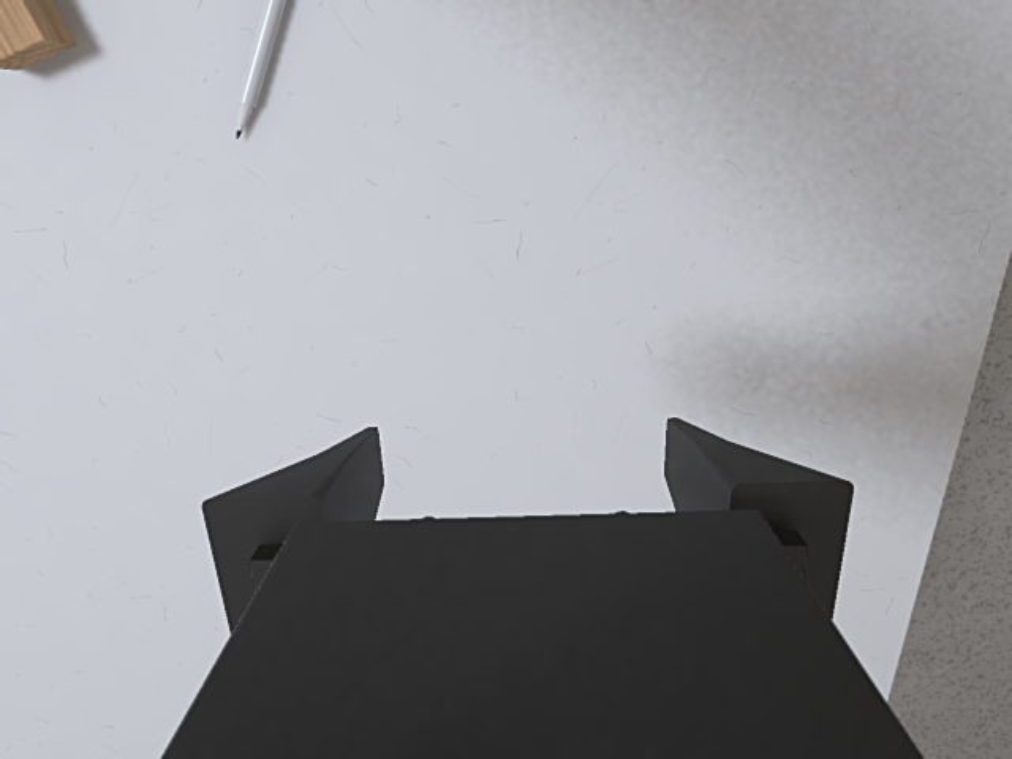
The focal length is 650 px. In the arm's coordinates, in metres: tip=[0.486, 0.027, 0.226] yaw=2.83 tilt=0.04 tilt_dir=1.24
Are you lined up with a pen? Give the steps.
Pen: pixel (258, 60)
Going straight down, the gripper lands at: (517, 275)
Offset right in the picture ≈ -0.121 m
Offset up in the picture ≈ 0.110 m
Picture right, in the arm's axes = (cos(yaw), sin(yaw)) = (cos(2.83), sin(2.83)) = (-0.952, 0.307)
Picture up, in the arm's axes = (-sin(yaw), cos(yaw)) = (-0.307, -0.952)
Move = offset right × picture right + offset up × picture up = -0.121 × (-0.952, 0.307) + 0.110 × (-0.307, -0.952) = (0.081, -0.142) m
Goal = tip + move = (0.486, 0.027) + (0.081, -0.142) = (0.567, -0.115) m
Distance to move = √(0.081² + (-0.142)²) = 0.163 m
Lined up (within 0.02 m)? 0.163 ≥ 0.02, so no
